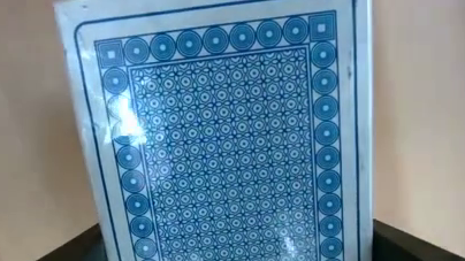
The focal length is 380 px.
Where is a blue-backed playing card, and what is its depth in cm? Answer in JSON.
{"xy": [228, 159], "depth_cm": 8.5}
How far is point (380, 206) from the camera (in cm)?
15.7
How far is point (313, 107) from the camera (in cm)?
8.2
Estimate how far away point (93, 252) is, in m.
0.084
